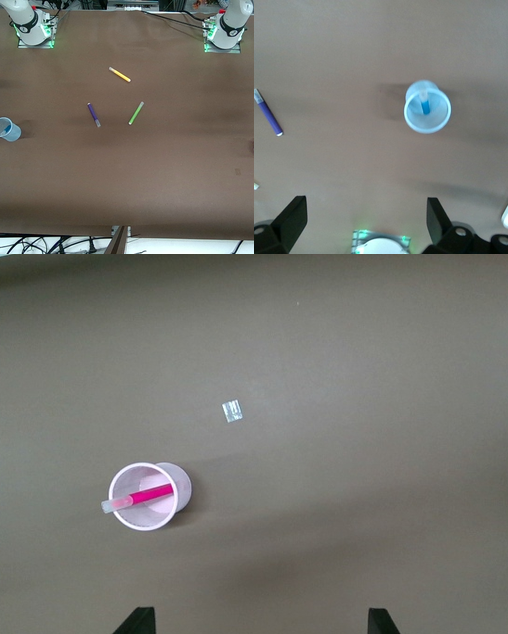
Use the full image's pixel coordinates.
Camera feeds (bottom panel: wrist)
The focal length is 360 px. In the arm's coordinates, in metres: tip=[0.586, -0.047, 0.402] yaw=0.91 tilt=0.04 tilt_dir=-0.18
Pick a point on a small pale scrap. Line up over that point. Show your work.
Small pale scrap: at (232, 412)
Where the gripper would land: (275, 489)
Error right in the picture ≈ -0.063 m
Error up in the picture ≈ 0.122 m
Picture right, in the arm's axes = (cos(yaw), sin(yaw)) = (cos(0.91), sin(0.91)) = (0.614, 0.790)
Picture up, in the arm's axes = (-sin(yaw), cos(yaw)) = (-0.790, 0.614)
Move = error right × picture right + error up × picture up = -0.063 × (0.614, 0.790) + 0.122 × (-0.790, 0.614) = (-0.135, 0.025) m
Goal = tip + move = (0.586, -0.047) + (-0.135, 0.025) = (0.451, -0.022) m
Distance to move = √((-0.135)² + 0.025²) = 0.137 m
Lined up before moving (within 0.02 m)? 0.137 ≥ 0.02, so no
